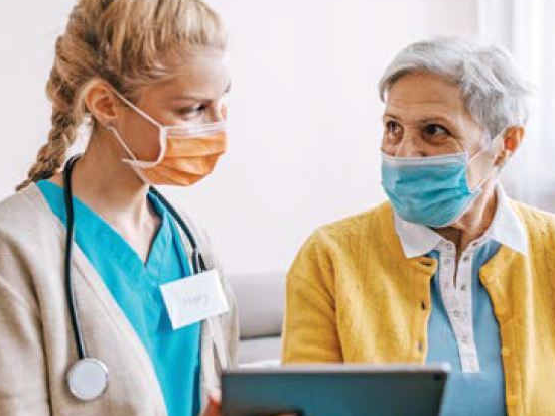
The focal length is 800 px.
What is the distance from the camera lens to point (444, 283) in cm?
152

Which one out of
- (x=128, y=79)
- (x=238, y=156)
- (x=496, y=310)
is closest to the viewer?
(x=128, y=79)

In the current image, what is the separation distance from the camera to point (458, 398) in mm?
1447

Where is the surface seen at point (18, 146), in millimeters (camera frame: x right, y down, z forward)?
(-755, -179, 2324)

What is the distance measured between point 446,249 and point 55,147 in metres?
0.76

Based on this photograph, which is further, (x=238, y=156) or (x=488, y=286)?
(x=238, y=156)

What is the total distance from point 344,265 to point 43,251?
0.59 m

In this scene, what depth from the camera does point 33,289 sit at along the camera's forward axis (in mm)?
1168

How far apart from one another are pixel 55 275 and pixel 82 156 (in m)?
0.25

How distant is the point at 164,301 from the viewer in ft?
4.41

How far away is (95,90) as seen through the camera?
1.27 meters

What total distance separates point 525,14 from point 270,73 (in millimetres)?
907

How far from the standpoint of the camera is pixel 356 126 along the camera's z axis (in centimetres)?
286

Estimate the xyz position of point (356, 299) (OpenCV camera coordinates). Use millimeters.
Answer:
(147, 172, 1491)

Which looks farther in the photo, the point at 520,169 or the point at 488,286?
the point at 520,169

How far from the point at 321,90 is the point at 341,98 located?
0.28ft

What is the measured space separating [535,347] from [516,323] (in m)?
0.06

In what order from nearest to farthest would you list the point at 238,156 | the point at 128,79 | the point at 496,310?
the point at 128,79, the point at 496,310, the point at 238,156

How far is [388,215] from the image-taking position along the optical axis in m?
1.61

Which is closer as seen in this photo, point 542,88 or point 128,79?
point 128,79

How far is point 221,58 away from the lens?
131 cm

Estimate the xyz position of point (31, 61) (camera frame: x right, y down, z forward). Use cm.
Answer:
(-72, -43, 235)

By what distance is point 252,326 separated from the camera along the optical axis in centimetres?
245
